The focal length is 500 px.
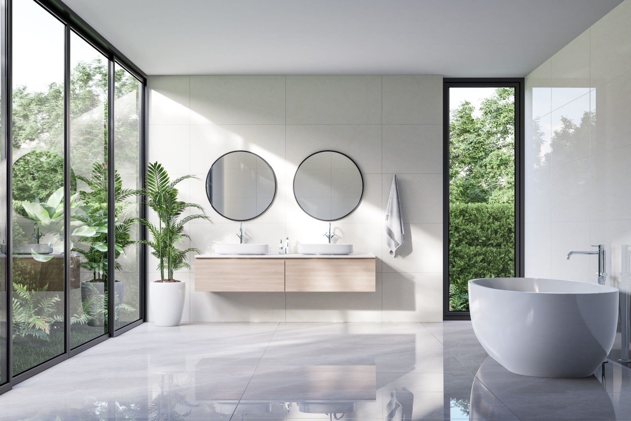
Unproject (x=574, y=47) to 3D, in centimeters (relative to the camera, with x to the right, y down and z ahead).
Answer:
(236, -148, 457)

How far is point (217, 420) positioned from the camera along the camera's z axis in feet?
8.59

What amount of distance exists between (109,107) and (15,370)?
250 centimetres

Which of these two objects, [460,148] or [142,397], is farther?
[460,148]

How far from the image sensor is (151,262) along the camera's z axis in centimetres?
562

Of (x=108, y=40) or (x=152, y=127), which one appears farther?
(x=152, y=127)

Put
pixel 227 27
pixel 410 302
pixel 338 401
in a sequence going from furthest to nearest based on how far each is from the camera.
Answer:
pixel 410 302 > pixel 227 27 > pixel 338 401

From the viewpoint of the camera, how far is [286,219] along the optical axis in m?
5.64

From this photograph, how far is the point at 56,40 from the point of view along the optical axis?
3805 millimetres

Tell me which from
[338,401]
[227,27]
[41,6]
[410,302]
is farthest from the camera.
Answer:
[410,302]

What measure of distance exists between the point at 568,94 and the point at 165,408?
14.1ft

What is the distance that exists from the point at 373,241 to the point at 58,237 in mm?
3188

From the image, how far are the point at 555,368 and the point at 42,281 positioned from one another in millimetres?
3526

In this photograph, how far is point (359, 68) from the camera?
5406mm

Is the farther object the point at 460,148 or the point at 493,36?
the point at 460,148

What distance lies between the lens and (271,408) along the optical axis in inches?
110

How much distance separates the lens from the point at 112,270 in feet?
15.4

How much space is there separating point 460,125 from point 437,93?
0.48 metres

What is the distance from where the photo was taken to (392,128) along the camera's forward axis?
5648 mm

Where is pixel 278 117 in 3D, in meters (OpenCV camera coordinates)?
(-0.42, -1.05, 5.66)

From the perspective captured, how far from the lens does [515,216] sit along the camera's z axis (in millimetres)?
5727

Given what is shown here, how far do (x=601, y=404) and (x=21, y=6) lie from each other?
4.41m

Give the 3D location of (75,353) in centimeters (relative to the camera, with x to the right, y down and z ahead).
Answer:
(-194, 116, 405)
